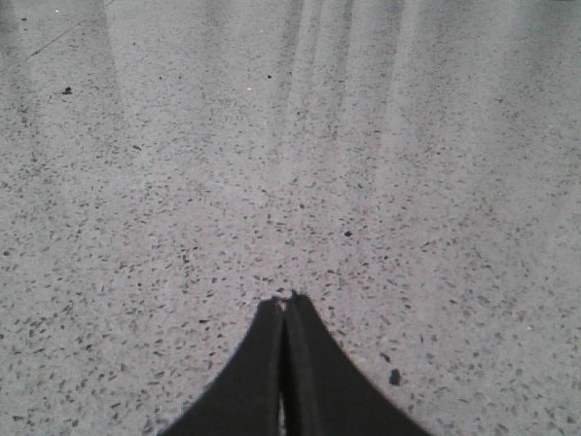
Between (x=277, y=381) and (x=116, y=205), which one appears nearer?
(x=277, y=381)

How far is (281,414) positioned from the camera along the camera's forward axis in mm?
102

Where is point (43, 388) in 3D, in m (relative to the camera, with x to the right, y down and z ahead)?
(-0.075, 0.052, 0.147)

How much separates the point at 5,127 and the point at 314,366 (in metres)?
0.264

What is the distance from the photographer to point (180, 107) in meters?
0.298

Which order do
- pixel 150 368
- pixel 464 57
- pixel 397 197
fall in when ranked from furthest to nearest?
pixel 464 57, pixel 397 197, pixel 150 368

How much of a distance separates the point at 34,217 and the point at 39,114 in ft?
0.343

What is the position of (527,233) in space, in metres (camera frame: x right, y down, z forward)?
(0.103, 0.006, 0.210)

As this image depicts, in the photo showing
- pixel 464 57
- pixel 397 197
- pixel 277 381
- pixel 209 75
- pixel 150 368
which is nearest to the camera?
pixel 277 381

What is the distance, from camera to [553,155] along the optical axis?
262 millimetres

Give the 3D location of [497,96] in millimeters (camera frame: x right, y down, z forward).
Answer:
(138, -81, 319)

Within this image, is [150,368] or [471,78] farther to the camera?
[471,78]

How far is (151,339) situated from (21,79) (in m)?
0.252

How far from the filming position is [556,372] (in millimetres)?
156

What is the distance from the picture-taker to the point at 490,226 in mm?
213

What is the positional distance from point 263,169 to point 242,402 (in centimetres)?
17.9

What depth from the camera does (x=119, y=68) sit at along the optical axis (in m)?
0.344

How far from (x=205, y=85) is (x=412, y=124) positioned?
0.464ft

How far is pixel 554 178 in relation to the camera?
244 mm

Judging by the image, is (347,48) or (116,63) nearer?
(116,63)

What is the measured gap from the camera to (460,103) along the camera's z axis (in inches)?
12.20

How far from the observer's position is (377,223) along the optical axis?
0.696 ft

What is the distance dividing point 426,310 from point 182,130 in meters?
0.172
